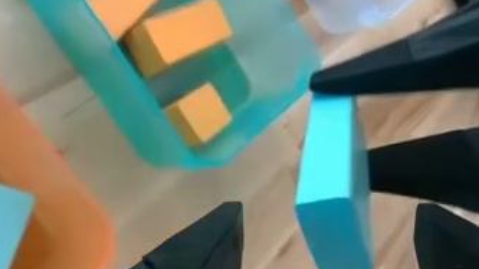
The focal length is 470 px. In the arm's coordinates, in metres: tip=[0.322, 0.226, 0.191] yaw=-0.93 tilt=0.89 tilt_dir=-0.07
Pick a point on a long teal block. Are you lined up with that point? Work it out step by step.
Long teal block: pixel (331, 197)
Where the gripper would land, going straight down: (318, 229)
Error right in the picture ≈ 0.000 m
Error up in the picture ≈ 0.007 m
Picture right, in the arm's axes = (cos(yaw), sin(yaw)) = (cos(-0.93), sin(-0.93)) = (0.598, -0.802)
Picture up, in the arm's axes = (-sin(yaw), cos(yaw)) = (0.802, 0.598)
Move = error right * picture right + error up * picture up = 0.000 * (0.598, -0.802) + 0.007 * (0.802, 0.598) = (0.006, 0.004) m
Target = tip + move = (0.322, 0.226) + (0.006, 0.004) = (0.328, 0.230) m
Distance to move = sqrt(0.006^2 + 0.004^2) = 0.007 m
Lined up (within 0.02 m)? 0.007 < 0.02, so yes
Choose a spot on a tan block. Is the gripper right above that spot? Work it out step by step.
Tan block: pixel (197, 112)
Where the gripper would land, going straight down: (318, 229)
Error right in the picture ≈ 0.048 m (measured parallel to the ground, though from here the point appears left of the landing spot)
Error up in the picture ≈ 0.089 m
Picture right, in the arm's axes = (cos(yaw), sin(yaw)) = (cos(-0.93), sin(-0.93)) = (0.598, -0.802)
Picture up, in the arm's axes = (-sin(yaw), cos(yaw)) = (0.802, 0.598)
Move = error right * picture right + error up * picture up = 0.048 * (0.598, -0.802) + 0.089 * (0.802, 0.598) = (0.100, 0.015) m
Target = tip + move = (0.322, 0.226) + (0.100, 0.015) = (0.422, 0.241) m
Distance to move = sqrt(0.100^2 + 0.015^2) = 0.101 m
Lined up (within 0.02 m)? 0.101 >= 0.02, so no
